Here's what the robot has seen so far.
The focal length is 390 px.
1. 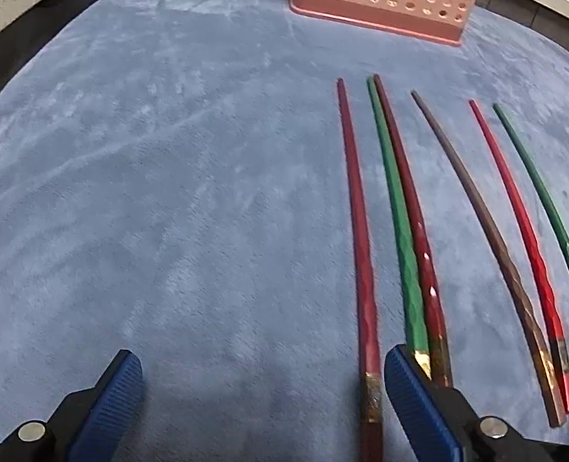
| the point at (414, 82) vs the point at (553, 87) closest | point at (414, 82) |
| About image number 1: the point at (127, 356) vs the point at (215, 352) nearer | point at (127, 356) |
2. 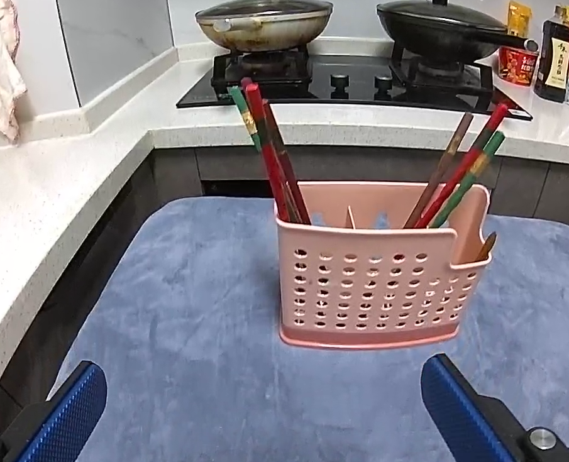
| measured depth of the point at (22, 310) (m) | 0.342 |
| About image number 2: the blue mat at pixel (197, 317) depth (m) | 0.391 |
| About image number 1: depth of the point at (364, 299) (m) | 0.161 |
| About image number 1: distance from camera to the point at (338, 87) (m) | 0.255 |
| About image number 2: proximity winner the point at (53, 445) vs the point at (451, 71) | point at (53, 445) |
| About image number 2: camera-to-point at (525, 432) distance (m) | 0.067 |
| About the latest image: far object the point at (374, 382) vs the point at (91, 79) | point at (91, 79) |
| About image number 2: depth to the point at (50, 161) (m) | 0.597 |
